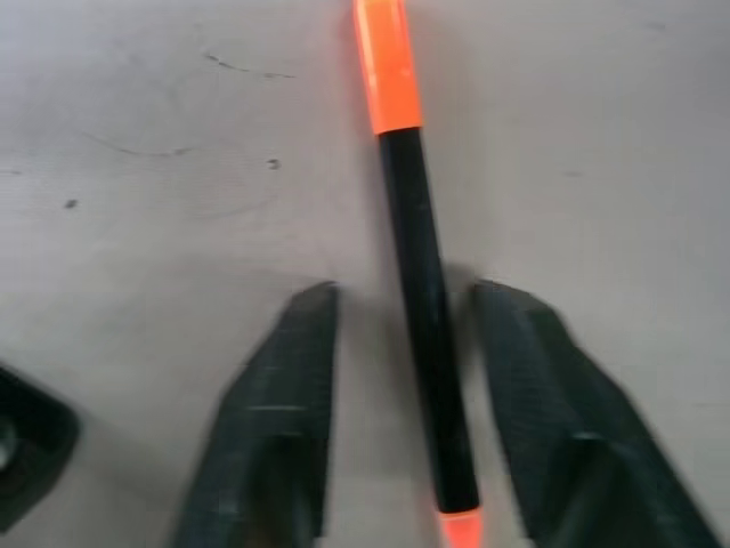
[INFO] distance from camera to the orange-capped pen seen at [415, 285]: 9.8 cm
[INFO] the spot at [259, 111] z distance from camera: 9.5 cm
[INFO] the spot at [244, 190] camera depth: 9.7 cm
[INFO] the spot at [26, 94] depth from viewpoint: 9.1 cm
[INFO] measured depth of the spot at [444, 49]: 9.3 cm
